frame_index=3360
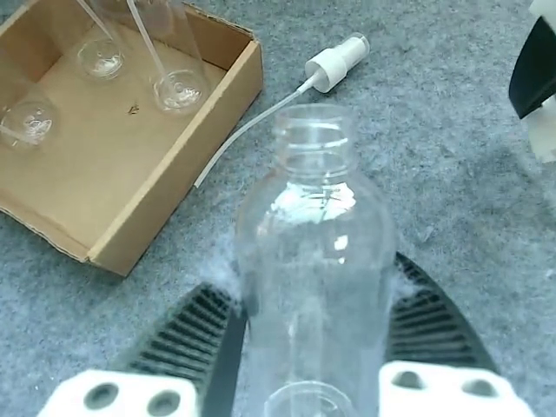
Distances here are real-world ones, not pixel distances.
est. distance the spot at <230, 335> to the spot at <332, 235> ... 3.8 cm
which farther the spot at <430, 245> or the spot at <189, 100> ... the spot at <189, 100>
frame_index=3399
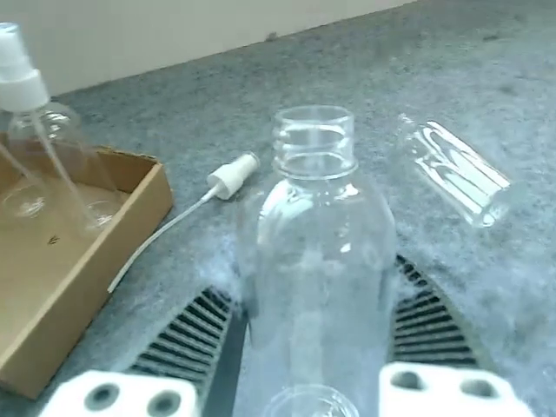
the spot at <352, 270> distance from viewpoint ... 10.7 cm
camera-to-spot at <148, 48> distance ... 42.5 cm
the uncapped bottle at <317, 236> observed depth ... 10.5 cm
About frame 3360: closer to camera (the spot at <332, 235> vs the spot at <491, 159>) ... the spot at <332, 235>
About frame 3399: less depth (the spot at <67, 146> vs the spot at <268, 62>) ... the spot at <67, 146>
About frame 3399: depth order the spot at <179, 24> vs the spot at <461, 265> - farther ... the spot at <179, 24>
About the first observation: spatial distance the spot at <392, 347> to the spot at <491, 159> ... 18.6 cm
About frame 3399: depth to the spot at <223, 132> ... 35.9 cm
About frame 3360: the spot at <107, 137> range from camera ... 25.5 cm
